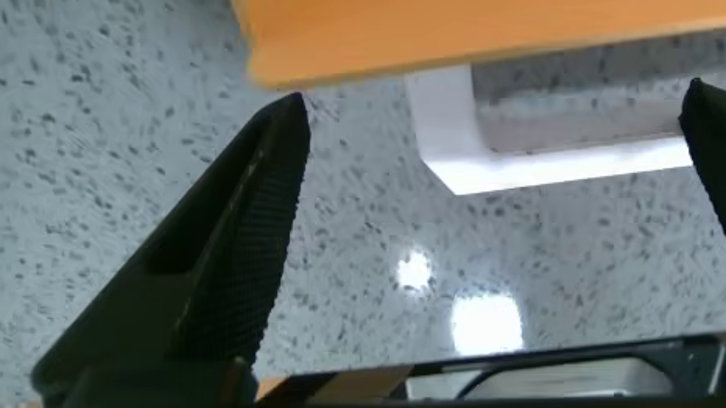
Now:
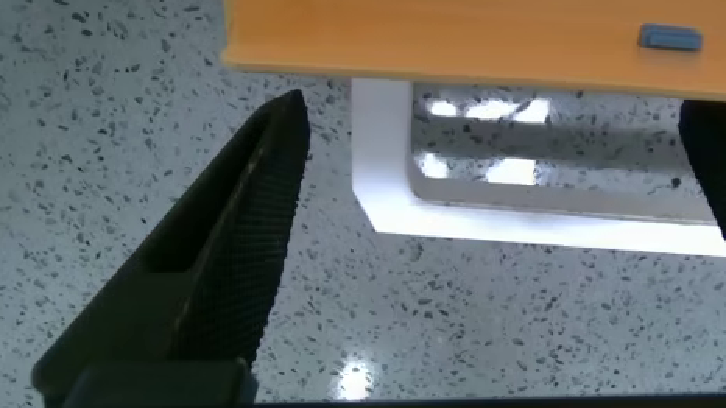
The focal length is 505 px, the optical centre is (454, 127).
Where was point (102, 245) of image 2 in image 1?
[127, 207]
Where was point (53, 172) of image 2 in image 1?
[41, 136]
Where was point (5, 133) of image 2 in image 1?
out of view
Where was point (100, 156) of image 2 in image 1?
[86, 108]
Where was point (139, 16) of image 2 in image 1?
out of view
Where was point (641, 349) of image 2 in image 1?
out of view
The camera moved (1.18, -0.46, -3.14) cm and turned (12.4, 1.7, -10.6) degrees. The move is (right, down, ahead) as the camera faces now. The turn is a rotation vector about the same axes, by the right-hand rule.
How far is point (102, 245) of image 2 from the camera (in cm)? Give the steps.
In image 1: (127, 207)
Lens distortion: small
Without the rotation = (127, 207) rotated by (-12.4, -1.7, 10.6) degrees = (69, 258)
Shift in x = 69 - 102 = -33 px
Pixels from centre = 69 - 454 = -385 px
Depth = (focal length * move right - pixels from centre * move ahead) / shift = (505 * 1.18 - (-385) * (-3.14)) / (-33) = (595.9 - 1208.9) / (-33) = -613 / (-33) = 18.6 cm
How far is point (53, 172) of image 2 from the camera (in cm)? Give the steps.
In image 1: (41, 136)
Lens distortion: small
Without the rotation = (41, 136) rotated by (-12.4, -1.7, 10.6) degrees = (6, 167)
Shift in x = 6 - 53 = -47 px
Pixels from centre = 6 - 454 = -448 px
Depth = (focal length * move right - pixels from centre * move ahead) / shift = (505 * 1.18 - (-448) * (-3.14)) / (-47) = (595.9 - 1406.72) / (-47) = -810.82 / (-47) = 17.3 cm
